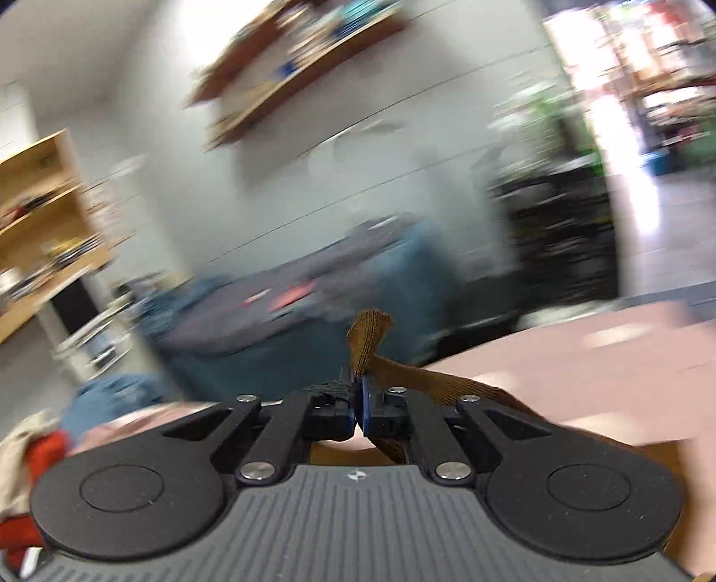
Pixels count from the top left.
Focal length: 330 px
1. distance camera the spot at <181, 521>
0.038 metres
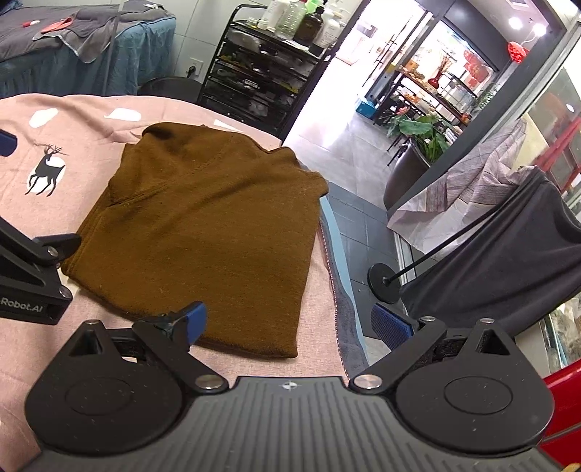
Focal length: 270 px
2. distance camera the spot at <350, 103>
3.617 metres
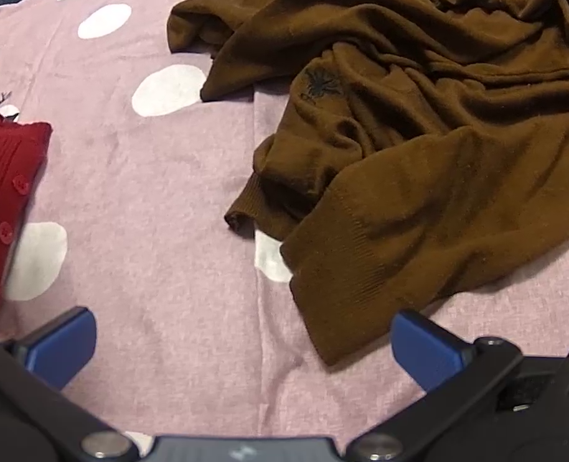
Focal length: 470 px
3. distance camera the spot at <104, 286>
0.283 metres
